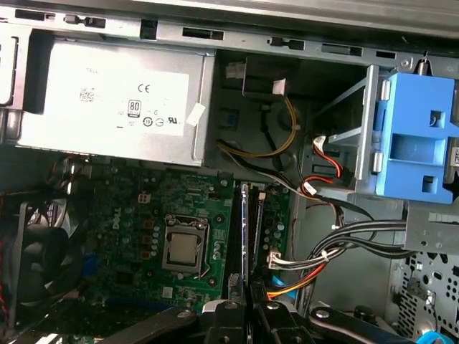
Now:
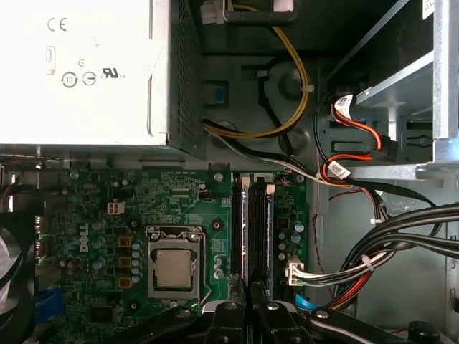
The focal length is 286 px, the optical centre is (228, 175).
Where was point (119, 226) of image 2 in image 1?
[144, 212]
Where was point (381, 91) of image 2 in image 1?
[341, 139]
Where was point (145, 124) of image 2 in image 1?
[190, 153]
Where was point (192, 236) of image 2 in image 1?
[199, 225]
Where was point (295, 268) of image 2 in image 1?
[274, 256]
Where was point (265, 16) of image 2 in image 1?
[267, 95]
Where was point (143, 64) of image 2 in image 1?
[192, 117]
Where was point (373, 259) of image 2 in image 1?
[329, 253]
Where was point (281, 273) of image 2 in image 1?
[264, 259]
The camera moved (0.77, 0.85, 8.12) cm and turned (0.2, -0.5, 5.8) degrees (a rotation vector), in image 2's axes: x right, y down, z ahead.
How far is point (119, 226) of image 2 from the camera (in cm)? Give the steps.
In image 1: (144, 212)
Lens distortion: small
Without the rotation = (144, 212) rotated by (-0.2, 0.5, -5.8) degrees = (151, 221)
Parallax in x = 151 - 119 = 32 px
Pixels from centre = 151 - 228 = -77 px
Depth = (focal length × move right - pixels from centre × move ahead) / parallax = (286 × 0.77 - (-77) × 8.12) / 32 = (220.22 - (-625.24)) / 32 = 845.46 / 32 = 26.4 cm
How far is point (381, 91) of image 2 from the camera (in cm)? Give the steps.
In image 1: (341, 139)
Lens distortion: small
Without the rotation = (341, 139) rotated by (-0.2, 0.5, -5.8) degrees = (340, 128)
Parallax in x = 340 - 381 = -41 px
Pixels from centre = 340 - 228 = 112 px
Depth = (focal length × move right - pixels from centre × move ahead) / parallax = (286 × 0.77 - 112 × 8.12) / (-41) = (220.22 - 909.44) / (-41) = -689.22 / (-41) = 16.8 cm
